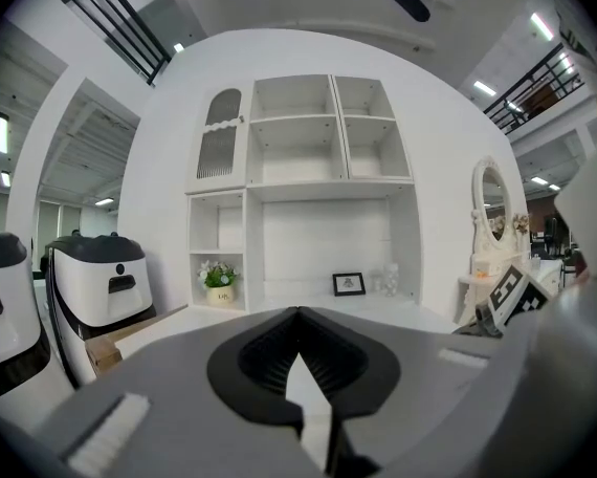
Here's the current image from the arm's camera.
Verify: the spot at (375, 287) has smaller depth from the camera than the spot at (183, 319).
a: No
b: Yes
a
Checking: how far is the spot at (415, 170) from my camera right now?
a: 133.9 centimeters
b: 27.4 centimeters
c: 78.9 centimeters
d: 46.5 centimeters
c
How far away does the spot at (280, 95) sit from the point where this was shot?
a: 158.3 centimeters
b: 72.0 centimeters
b
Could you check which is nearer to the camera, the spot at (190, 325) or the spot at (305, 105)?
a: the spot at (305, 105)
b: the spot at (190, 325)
b
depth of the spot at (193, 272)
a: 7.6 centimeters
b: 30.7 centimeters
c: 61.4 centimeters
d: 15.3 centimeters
c
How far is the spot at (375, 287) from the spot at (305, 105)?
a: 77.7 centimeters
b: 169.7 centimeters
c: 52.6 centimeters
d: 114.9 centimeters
d
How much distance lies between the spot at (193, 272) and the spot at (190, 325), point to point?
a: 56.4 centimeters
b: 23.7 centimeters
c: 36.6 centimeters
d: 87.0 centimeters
b
